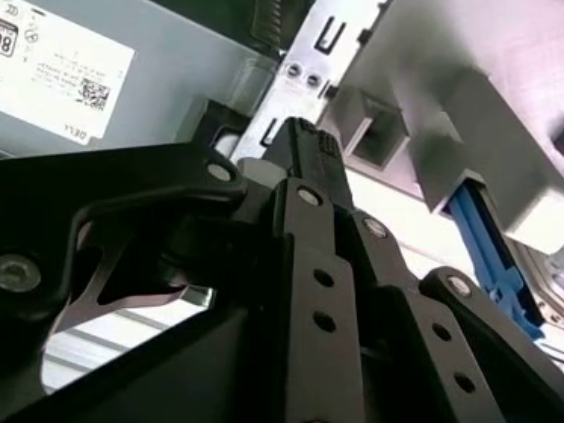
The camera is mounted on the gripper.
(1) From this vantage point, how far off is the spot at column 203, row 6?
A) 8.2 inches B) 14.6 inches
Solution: A
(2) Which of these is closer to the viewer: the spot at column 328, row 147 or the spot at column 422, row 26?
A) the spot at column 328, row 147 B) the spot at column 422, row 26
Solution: A
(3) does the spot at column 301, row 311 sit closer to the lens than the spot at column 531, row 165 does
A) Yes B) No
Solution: A
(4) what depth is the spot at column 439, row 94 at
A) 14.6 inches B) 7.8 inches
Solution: A
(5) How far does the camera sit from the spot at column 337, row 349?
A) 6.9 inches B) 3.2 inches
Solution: B
